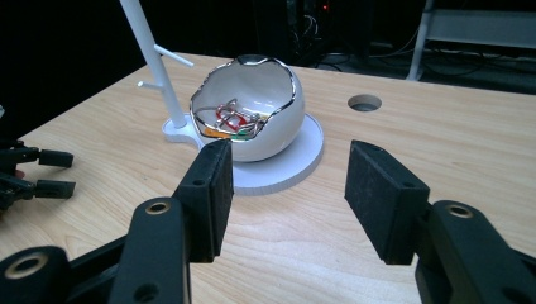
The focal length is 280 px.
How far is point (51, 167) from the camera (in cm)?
43.2
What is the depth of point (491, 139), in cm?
32.8
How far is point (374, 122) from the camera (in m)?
0.386
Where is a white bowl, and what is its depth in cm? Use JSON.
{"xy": [247, 103], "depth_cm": 38.0}
